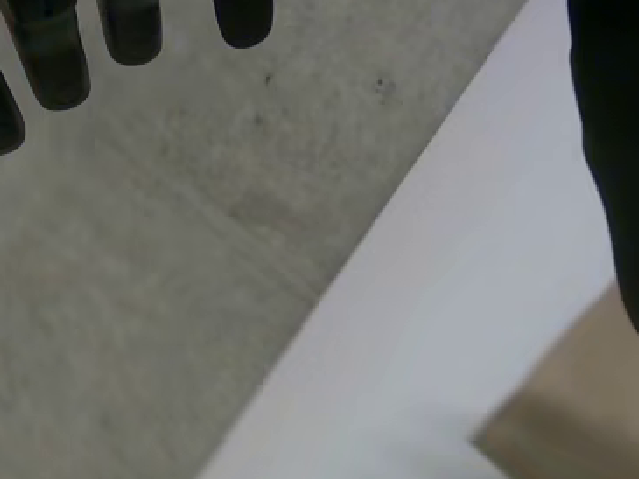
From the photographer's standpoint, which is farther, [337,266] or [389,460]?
[337,266]

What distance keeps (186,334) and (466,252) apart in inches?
10.12

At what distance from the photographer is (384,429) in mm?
497

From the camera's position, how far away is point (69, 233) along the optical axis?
22.99 inches

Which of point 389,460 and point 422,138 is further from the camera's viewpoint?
point 422,138

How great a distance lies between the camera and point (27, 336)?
565mm

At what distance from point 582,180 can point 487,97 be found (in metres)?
0.196

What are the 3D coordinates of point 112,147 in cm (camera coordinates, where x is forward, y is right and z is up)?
(60.3, -18.2, 8.1)

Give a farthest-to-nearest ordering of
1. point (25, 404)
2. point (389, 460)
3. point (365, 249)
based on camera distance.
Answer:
point (365, 249), point (25, 404), point (389, 460)

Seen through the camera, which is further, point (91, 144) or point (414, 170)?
point (414, 170)

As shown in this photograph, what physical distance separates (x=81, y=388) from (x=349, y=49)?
1.349 feet

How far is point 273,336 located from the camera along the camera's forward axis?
652 mm

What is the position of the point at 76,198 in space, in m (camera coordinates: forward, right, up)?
(0.588, -0.212, 0.036)

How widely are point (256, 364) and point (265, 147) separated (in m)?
0.205

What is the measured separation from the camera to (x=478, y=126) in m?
0.676

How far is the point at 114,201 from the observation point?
23.66 inches

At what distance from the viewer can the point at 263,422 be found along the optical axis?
23.63 inches

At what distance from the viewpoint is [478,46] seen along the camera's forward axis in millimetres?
756

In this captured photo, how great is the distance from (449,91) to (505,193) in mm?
194

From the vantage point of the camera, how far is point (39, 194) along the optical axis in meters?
0.576

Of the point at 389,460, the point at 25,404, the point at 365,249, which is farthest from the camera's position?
the point at 365,249

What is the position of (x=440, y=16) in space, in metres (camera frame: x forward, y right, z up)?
(0.739, 0.122, 0.227)

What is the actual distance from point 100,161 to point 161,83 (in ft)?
0.298
